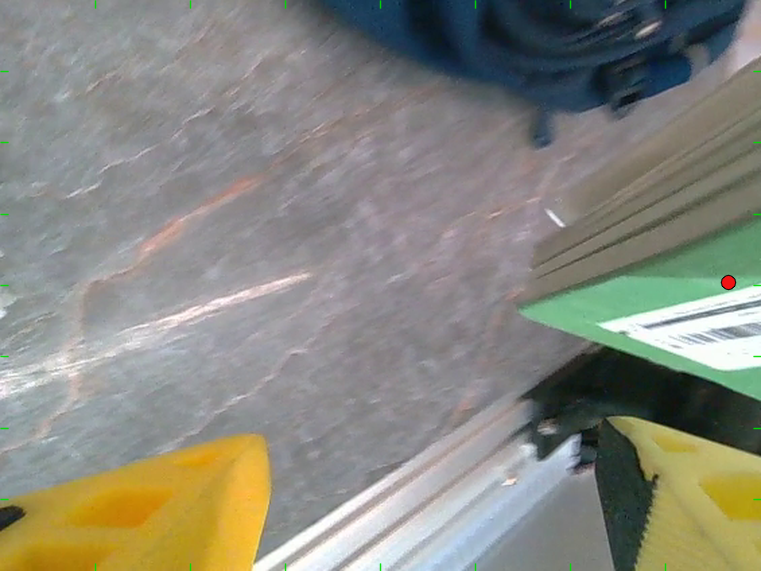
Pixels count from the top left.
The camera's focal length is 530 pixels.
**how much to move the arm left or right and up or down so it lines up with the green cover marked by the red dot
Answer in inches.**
2.0 in to the right / 1.1 in up

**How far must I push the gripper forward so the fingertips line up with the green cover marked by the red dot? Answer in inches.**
0.4 in

